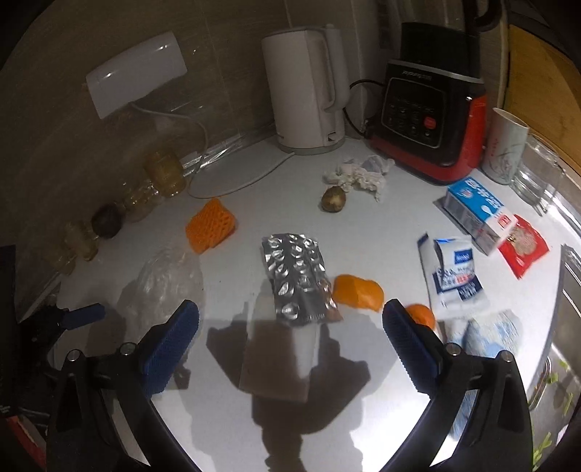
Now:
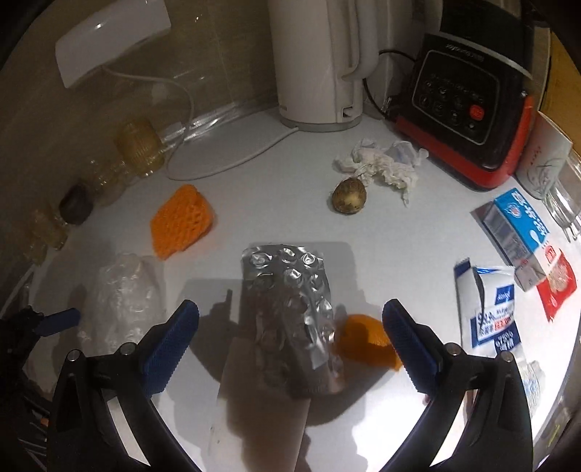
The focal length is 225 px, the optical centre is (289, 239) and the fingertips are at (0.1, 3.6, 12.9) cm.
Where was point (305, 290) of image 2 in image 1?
[306, 259]
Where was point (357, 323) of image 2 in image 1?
[344, 279]
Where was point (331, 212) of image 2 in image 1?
[321, 212]
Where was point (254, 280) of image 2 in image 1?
[270, 255]
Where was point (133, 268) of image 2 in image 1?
[178, 257]
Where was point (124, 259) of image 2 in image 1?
[168, 252]
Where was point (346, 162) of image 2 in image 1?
[331, 176]
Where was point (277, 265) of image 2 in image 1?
[286, 245]
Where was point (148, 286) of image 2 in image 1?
[191, 269]
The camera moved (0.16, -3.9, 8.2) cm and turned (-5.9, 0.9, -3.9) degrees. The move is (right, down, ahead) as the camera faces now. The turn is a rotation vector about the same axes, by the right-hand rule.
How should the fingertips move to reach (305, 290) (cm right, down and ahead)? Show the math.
Match in image 1: (306, 259)
Lens distortion: small
Corrected for the turn = (306, 259) rotated by (5.9, -0.9, 3.9) degrees = (302, 237)
Parallax in y = 237 - 290 = -53 px
Pixels from centre = 237 - 239 = -2 px
Depth = (focal length · move down - pixels from centre · move ahead) / parallax = (225 · (-3.9) - (-2) · 8.2) / (-53) = (-877.5 - (-16.4)) / (-53) = -861.1 / (-53) = 16.2 cm
Right of the camera = (x - centre x) · depth / focal length = (305 - 289) · 16.2 / 225 = 1.2 cm
Down from the camera = (y - centre y) · depth / focal length = (290 - 239) · 16.2 / 225 = 3.7 cm
From the fingertips = (right, down, depth) - fingertips = (1.2, 3.7, 16.2) - (0.1, 3.6, 12.9) = (1.1, 0.1, 3.3) cm
Between the fingers? no
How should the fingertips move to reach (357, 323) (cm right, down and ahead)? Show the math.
Match in image 1: (344, 279)
Lens distortion: too large to triangulate
Depth ≈ 14.9 cm
Right of the camera ≈ 4.9 cm
Down from the camera ≈ 6.0 cm
From the fingertips = (right, down, depth) - fingertips = (4.9, 6.0, 14.9) - (0.1, 3.6, 12.9) = (4.8, 2.4, 2.0) cm
Between the fingers? no
